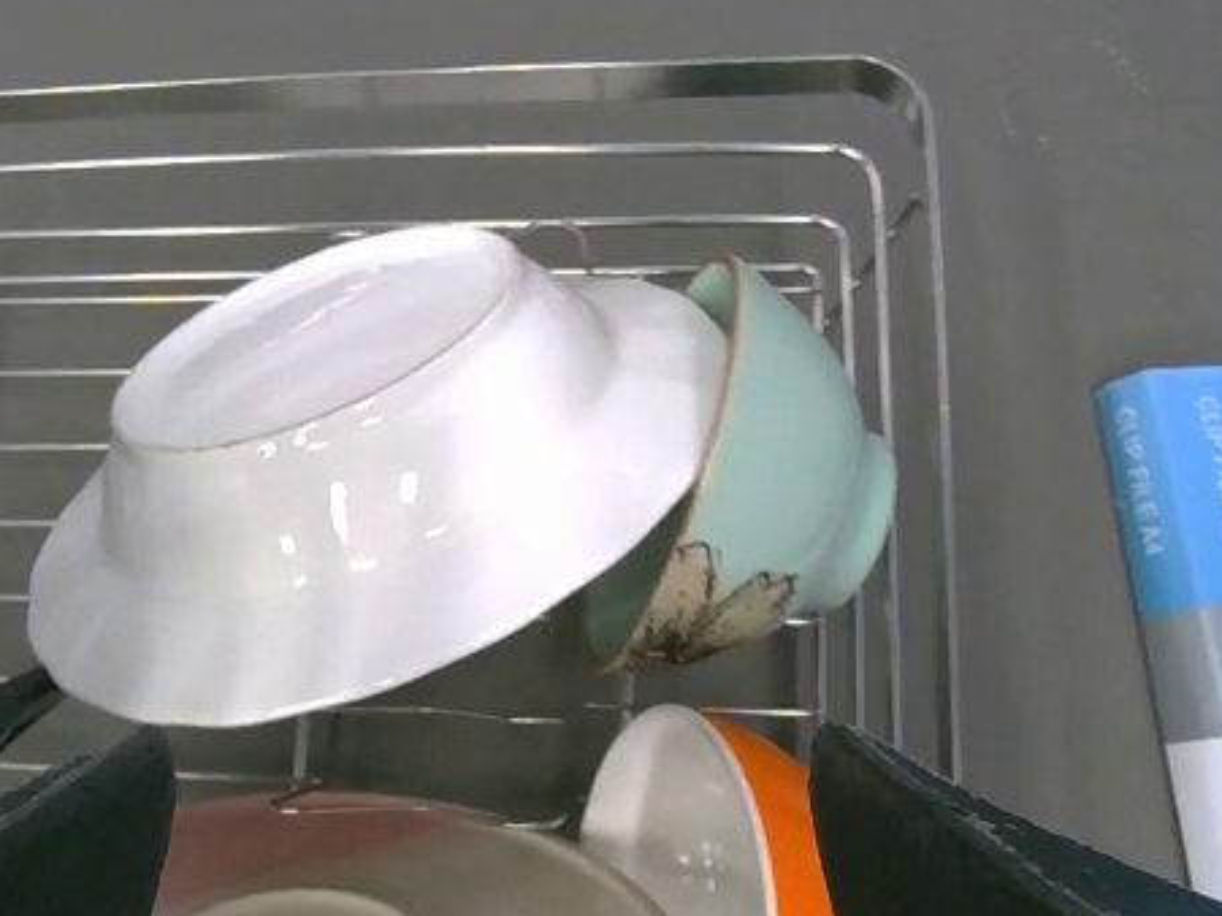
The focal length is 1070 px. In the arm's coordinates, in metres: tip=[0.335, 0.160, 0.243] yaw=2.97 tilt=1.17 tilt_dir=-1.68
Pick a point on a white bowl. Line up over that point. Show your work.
White bowl: at (418, 432)
Going straight down, the gripper lands at: (595, 853)
Offset right in the picture ≈ -0.027 m
Offset up in the picture ≈ 0.078 m
Picture right, in the arm's axes = (cos(yaw), sin(yaw)) = (cos(2.97), sin(2.97)) = (-0.985, 0.171)
Picture up, in the arm's axes = (-sin(yaw), cos(yaw)) = (-0.171, -0.985)
Move = offset right × picture right + offset up × picture up = -0.027 × (-0.985, 0.171) + 0.078 × (-0.171, -0.985) = (0.013, -0.081) m
Goal = tip + move = (0.335, 0.160) + (0.013, -0.081) = (0.348, 0.079) m
Distance to move = √(0.013² + (-0.081)²) = 0.082 m
Lined up before the move (within 0.02 m)? 0.082 ≥ 0.02, so no
